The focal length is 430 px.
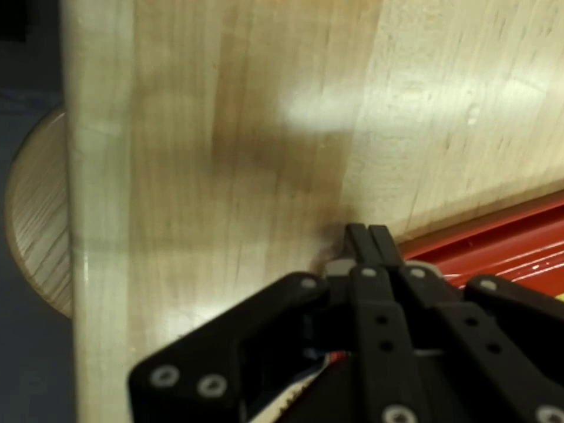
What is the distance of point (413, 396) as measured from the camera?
0.072 metres

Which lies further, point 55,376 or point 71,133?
point 55,376

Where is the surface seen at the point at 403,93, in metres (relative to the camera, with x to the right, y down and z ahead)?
(0.045, -0.044, 0.159)

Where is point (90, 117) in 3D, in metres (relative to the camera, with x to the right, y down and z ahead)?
(-0.062, -0.030, 0.141)

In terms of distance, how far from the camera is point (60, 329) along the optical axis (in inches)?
53.45

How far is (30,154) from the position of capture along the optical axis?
457 mm

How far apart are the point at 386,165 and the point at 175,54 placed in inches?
3.44

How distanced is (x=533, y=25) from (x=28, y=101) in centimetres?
116.4

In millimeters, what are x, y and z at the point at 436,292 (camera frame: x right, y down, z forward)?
(42, 22, 116)

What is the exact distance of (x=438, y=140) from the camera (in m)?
0.170

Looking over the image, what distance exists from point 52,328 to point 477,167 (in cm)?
146.1

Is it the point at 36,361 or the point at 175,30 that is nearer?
the point at 175,30

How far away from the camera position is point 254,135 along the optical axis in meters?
0.154

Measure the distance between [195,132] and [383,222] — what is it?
8.6 centimetres

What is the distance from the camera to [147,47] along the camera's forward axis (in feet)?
0.444

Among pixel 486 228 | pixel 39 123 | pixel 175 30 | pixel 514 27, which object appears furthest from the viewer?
pixel 39 123

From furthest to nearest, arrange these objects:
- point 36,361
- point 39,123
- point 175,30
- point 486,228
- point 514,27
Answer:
point 36,361, point 39,123, point 486,228, point 514,27, point 175,30

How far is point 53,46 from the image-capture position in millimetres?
1020

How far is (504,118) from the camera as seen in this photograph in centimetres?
17.2

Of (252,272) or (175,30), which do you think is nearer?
(175,30)

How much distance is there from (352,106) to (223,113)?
4.7cm

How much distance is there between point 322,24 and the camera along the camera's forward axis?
0.469ft

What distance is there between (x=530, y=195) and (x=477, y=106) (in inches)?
2.18
